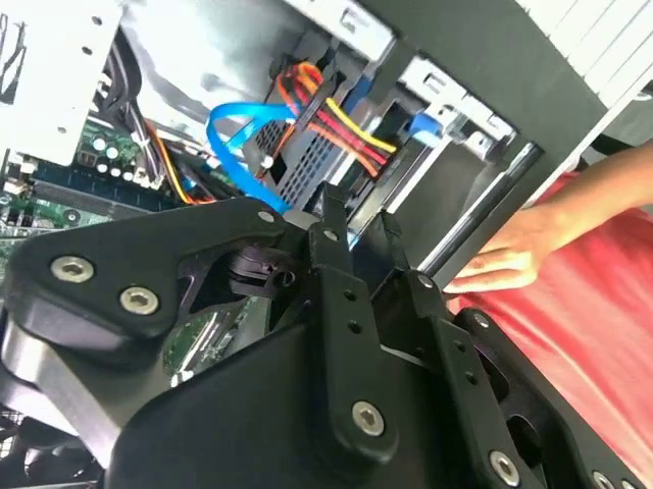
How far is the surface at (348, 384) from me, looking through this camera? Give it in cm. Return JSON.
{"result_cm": 6.7}
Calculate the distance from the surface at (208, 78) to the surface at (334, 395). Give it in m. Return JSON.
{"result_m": 0.296}
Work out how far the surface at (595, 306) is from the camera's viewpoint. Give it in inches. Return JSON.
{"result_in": 21.5}
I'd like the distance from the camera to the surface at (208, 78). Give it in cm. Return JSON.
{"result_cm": 30.3}
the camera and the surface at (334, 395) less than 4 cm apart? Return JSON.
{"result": false}
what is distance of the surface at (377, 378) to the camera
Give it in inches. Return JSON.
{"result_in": 2.8}
